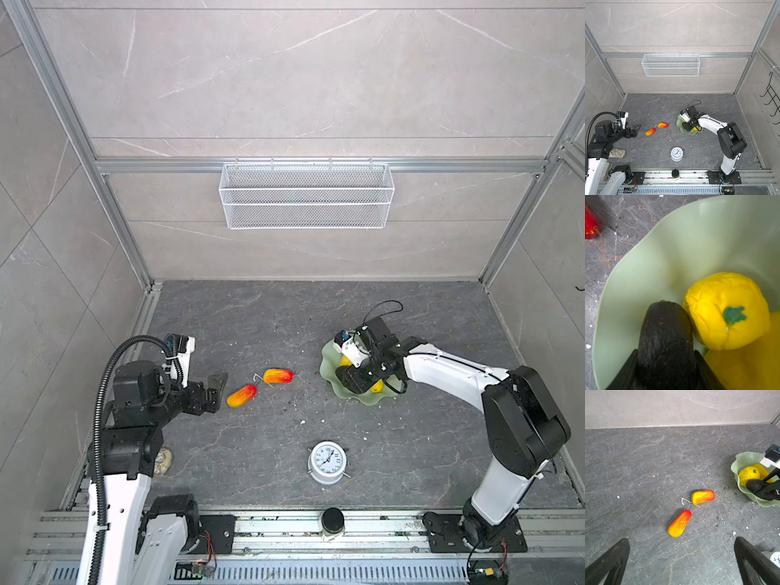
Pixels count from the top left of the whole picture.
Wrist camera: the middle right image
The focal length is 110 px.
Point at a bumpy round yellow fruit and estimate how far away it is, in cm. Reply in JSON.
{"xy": [727, 311], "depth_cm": 7.8}
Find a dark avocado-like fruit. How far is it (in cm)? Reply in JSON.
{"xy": [665, 330], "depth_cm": 7.2}
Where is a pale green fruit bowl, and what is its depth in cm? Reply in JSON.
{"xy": [685, 245], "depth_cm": 9.0}
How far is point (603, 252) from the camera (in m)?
0.153
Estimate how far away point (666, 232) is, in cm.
8.1
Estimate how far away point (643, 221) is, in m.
0.148
